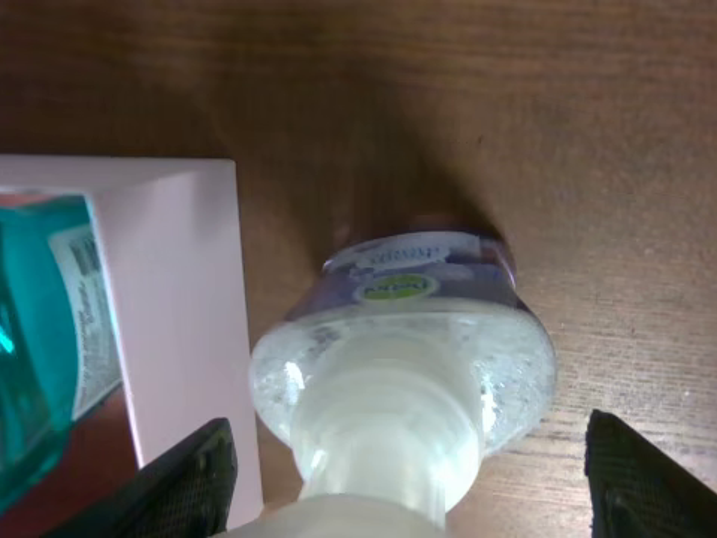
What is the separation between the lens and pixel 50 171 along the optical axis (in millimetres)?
178

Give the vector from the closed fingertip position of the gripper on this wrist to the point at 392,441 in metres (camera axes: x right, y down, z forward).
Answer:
(0.000, -0.003, -0.006)

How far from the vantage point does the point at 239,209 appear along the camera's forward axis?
0.22 meters

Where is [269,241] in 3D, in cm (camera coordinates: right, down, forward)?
(-4.0, -1.3, 22.6)

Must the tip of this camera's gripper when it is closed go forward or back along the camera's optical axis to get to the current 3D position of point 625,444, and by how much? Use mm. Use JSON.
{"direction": "back", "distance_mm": 19}

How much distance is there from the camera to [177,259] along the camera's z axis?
17.3 cm

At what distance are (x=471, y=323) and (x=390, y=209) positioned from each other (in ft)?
0.34

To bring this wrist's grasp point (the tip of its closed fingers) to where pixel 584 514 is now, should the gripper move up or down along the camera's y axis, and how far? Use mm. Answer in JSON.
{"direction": "down", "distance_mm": 93}

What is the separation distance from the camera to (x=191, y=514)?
0.254 ft

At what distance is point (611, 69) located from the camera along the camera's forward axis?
0.18 m

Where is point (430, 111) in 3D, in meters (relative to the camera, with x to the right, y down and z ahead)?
(0.030, -0.065, 0.196)

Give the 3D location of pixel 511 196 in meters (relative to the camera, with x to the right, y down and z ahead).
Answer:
(0.065, -0.031, 0.201)

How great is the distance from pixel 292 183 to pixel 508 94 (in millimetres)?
98

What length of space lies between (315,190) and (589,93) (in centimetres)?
11.9

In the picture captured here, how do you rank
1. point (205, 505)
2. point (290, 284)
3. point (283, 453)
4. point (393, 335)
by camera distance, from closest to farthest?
point (205, 505), point (393, 335), point (290, 284), point (283, 453)

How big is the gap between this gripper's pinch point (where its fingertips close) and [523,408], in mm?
46

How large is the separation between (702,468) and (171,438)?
241 mm

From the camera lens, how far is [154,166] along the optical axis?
194 mm

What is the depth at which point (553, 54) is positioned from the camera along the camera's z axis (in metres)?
0.18

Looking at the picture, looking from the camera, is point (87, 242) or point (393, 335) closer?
point (393, 335)

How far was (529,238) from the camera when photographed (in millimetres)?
205

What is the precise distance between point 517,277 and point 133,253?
0.495 feet

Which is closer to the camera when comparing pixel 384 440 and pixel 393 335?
pixel 384 440

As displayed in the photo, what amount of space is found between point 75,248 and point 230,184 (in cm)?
8.5

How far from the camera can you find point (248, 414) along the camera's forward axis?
24.7 cm

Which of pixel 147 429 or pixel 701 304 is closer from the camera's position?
pixel 147 429

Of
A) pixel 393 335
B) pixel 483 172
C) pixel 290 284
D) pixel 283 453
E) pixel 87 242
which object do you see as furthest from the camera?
pixel 283 453
